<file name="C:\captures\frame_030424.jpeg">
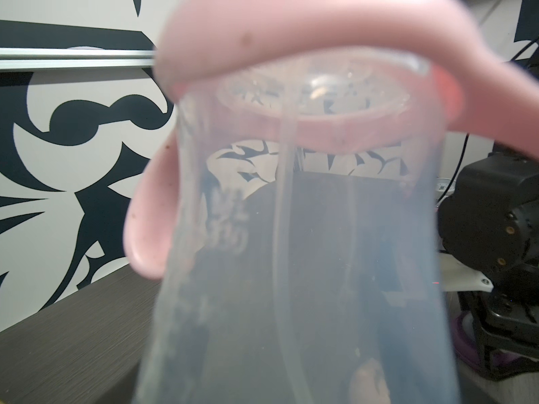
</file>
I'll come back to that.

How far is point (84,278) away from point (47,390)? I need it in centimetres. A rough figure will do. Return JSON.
{"answer_cm": 25}
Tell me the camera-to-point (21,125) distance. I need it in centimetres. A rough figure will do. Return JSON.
{"answer_cm": 44}
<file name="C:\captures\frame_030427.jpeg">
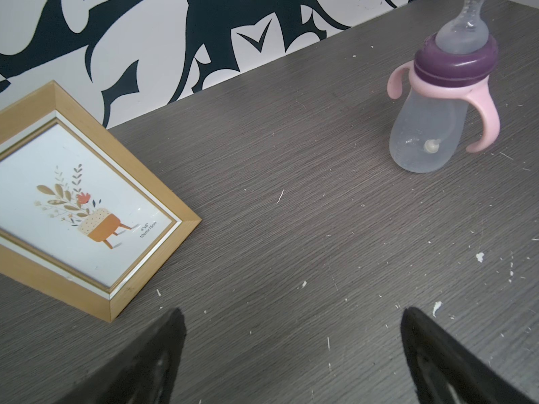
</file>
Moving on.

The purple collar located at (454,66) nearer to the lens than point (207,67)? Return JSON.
{"answer": true}
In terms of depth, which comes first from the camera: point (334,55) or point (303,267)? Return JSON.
{"answer": "point (303,267)"}
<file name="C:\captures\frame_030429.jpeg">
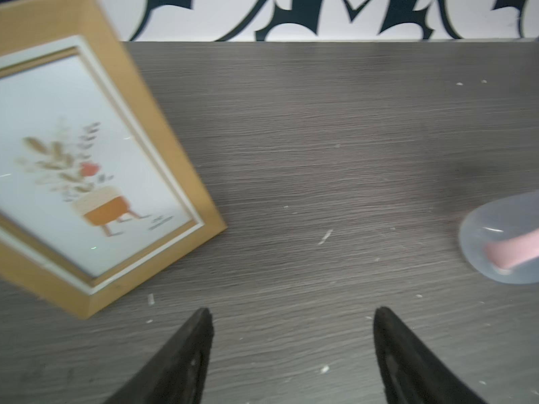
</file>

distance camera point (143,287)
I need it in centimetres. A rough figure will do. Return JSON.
{"answer_cm": 24}
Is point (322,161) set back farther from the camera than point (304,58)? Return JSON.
{"answer": false}
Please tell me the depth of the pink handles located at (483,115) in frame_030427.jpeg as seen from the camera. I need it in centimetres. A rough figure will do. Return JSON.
{"answer_cm": 19}
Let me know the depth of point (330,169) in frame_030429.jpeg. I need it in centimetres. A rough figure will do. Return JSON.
{"answer_cm": 29}
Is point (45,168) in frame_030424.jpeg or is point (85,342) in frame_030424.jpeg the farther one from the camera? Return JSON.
{"answer": "point (45,168) in frame_030424.jpeg"}
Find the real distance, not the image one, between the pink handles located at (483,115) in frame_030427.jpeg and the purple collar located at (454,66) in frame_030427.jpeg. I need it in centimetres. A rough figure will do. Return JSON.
{"answer_cm": 5}
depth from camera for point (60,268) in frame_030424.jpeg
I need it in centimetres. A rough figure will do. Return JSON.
{"answer_cm": 50}
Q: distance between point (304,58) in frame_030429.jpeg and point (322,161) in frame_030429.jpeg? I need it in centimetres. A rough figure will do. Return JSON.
{"answer_cm": 20}
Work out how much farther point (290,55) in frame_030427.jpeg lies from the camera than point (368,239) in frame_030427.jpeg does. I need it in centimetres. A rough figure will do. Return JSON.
{"answer_cm": 26}
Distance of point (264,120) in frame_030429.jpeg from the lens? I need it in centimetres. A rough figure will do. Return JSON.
{"answer_cm": 33}
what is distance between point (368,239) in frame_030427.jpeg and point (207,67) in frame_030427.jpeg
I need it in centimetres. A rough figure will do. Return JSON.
{"answer_cm": 47}
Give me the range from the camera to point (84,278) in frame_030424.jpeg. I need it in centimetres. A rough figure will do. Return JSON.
{"answer_cm": 53}
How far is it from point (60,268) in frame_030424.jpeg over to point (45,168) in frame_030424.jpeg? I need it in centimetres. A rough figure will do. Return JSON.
{"answer_cm": 19}
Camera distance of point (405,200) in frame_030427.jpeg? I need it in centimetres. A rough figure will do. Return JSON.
{"answer_cm": 28}
